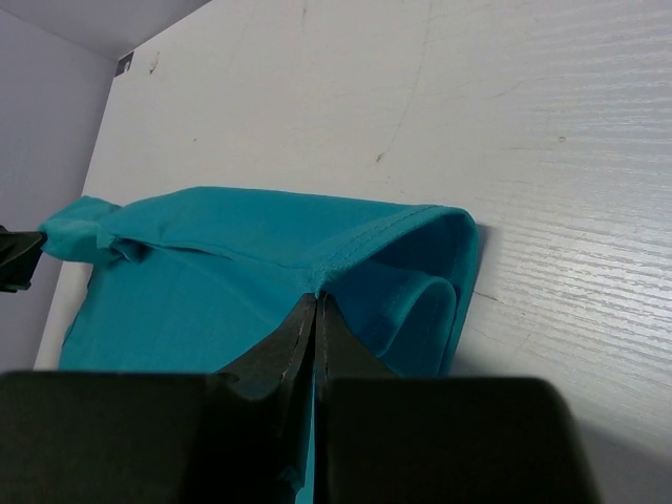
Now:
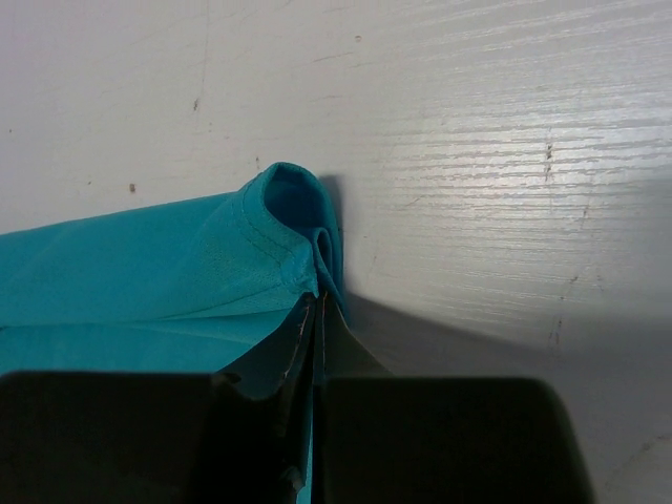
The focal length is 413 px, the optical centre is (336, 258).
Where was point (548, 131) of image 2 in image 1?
out of view
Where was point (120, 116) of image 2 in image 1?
[301, 150]
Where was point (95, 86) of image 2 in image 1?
[286, 122]
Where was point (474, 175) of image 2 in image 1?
[660, 286]
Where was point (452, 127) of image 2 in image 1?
[645, 237]
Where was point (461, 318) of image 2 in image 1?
[613, 419]
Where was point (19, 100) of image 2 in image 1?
[212, 118]
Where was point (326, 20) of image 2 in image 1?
[532, 117]
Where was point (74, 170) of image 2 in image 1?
[241, 184]
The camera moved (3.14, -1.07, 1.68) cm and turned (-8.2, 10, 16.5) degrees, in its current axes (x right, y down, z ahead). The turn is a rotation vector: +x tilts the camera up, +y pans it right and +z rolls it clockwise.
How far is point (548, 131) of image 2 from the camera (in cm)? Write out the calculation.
In image 1: out of view, so can't triangulate
Depth by eye ≈ 10.7 cm
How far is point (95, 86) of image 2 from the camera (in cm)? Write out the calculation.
In image 1: (286, 122)
Lens distortion: small
Corrected for the turn = (286, 122) rotated by (8.2, -10, -16.5) degrees = (156, 79)
Disparity in x = 156 − 95 = 61 px
Pixels from centre = 156 − 336 = -180 px
Depth = (focal length × move right − pixels from centre × move ahead) / disparity = (413 × 3.14 − (-180) × 1.68) / 61 = (1296.82 − (-302.4)) / 61 = 1599.22 / 61 = 26.2 cm
